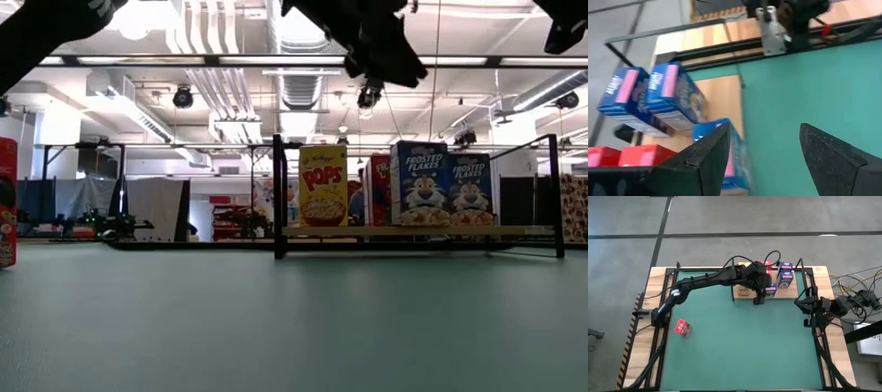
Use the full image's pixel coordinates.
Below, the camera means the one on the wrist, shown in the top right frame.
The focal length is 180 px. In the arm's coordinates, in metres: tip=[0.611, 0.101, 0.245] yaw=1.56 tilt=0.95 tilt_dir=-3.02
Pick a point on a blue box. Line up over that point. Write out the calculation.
Blue box: at (734, 158)
Going straight down, the gripper lands at: (781, 185)
Error right in the image ≈ -0.041 m
Error up in the image ≈ 0.007 m
Image right, in the arm's axes = (cos(yaw), sin(yaw)) = (cos(1.56), sin(1.56)) = (0.011, 1.000)
Image up, in the arm's axes = (-sin(yaw), cos(yaw)) = (-1.000, 0.011)
Move = error right × image right + error up × image up = -0.041 × (0.011, 1.000) + 0.007 × (-1.000, 0.011) = (-0.007, -0.041) m
New position = tip + move = (0.611, 0.101) + (-0.007, -0.041) = (0.604, 0.060) m
Length of the move = √((-0.007)² + (-0.041)²) = 0.042 m
Lined up before moving (within 0.02 m)? 0.042 ≥ 0.02, so no
